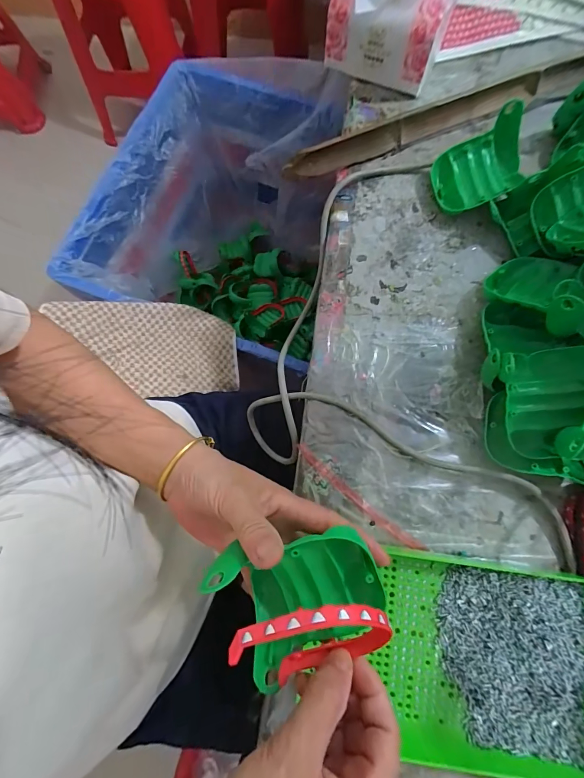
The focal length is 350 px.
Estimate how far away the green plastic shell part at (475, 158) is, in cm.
38.6
